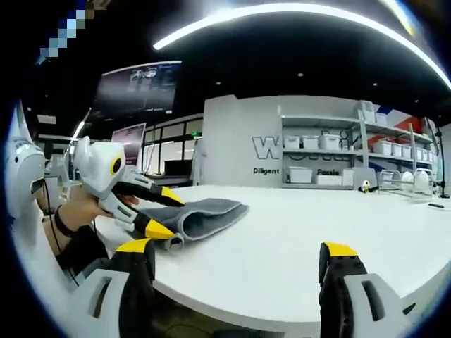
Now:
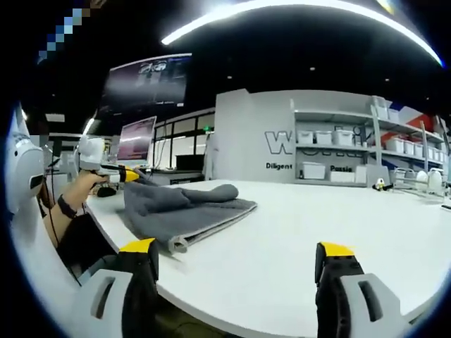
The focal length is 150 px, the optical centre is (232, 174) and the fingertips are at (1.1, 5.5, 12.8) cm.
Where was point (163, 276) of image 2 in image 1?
[162, 272]
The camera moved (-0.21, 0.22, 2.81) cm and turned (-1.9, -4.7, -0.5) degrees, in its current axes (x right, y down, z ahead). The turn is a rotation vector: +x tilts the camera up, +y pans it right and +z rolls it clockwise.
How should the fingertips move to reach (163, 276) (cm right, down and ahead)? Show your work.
Match in image 1: (162, 272)
Lens distortion: noticeable, but triangulation still works here
Without the rotation = (162, 272) rotated by (1.9, 4.7, 0.5) degrees = (177, 261)
Disparity in y = 261 - 276 = -15 px
Pixels from centre = 261 - 174 = 87 px
Depth = (focal length * move down - pixels from centre * move ahead) / disparity = (150 * 0.22 - 87 * 2.81) / (-15) = (33 - 244.47) / (-15) = -211.47 / (-15) = 14.1 cm
Right of the camera ~ -8.6 cm
Down from the camera ~ 12.8 cm
Offset = (right, down, depth) - fingertips = (-8.6, 12.8, 14.1) - (1.1, 5.5, 12.8) = (-9.7, 7.3, 1.3) cm
Would the fingertips close on that exact spot? no
